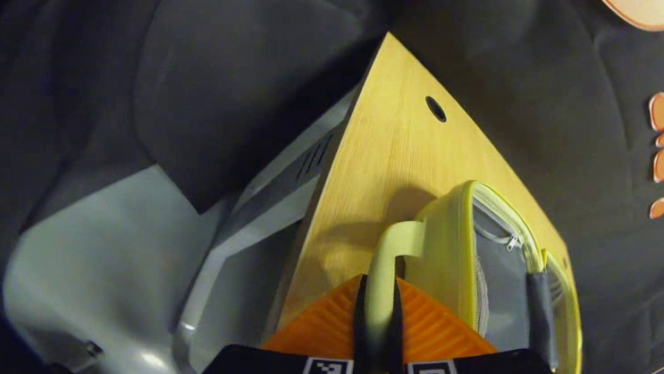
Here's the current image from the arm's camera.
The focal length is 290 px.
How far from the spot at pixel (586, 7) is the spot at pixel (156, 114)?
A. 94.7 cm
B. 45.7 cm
A
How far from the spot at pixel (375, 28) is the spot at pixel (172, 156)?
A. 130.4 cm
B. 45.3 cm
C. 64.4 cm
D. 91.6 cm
C
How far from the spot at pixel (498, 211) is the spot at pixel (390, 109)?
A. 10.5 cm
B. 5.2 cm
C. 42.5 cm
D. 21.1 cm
D
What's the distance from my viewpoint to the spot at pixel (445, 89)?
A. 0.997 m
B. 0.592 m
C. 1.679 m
B
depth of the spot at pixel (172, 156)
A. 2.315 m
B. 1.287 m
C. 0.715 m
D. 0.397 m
C
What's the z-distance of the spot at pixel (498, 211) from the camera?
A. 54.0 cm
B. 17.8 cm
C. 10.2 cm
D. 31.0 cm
D
